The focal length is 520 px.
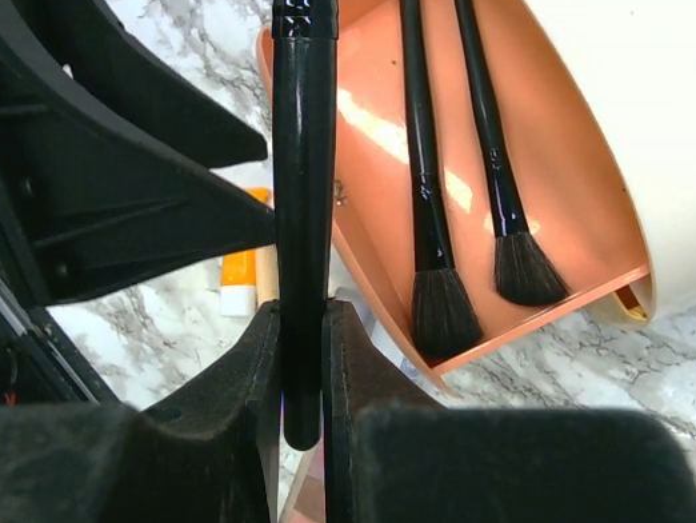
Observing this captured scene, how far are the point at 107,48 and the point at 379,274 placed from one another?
0.148 m

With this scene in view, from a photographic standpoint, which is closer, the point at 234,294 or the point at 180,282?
the point at 234,294

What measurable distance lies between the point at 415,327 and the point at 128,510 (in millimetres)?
208

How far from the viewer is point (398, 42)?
271mm

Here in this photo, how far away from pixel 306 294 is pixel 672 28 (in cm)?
14.7

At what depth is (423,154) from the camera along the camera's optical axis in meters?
0.249

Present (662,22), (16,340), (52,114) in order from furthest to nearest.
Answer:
(16,340) > (662,22) > (52,114)

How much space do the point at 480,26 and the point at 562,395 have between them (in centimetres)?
27.1

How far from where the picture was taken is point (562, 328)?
396 millimetres

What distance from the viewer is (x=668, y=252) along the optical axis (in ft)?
0.611

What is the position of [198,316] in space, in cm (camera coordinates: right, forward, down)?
(-14.1, 48.8, 5.2)

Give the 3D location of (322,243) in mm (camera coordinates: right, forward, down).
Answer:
(-6, 123, -4)

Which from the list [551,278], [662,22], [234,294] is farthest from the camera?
[234,294]

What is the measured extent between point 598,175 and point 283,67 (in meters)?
0.175

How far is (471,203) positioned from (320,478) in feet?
0.926

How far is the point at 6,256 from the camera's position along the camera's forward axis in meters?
0.148

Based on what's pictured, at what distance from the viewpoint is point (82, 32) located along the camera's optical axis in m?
0.202

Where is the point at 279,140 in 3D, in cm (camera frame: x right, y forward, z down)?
(-1.5, 11.4, -2.7)

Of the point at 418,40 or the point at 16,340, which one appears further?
the point at 16,340

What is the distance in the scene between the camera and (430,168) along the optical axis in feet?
0.812

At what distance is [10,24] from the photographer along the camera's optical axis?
123 millimetres

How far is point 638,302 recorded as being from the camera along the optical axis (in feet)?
0.753

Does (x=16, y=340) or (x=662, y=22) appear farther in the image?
(x=16, y=340)
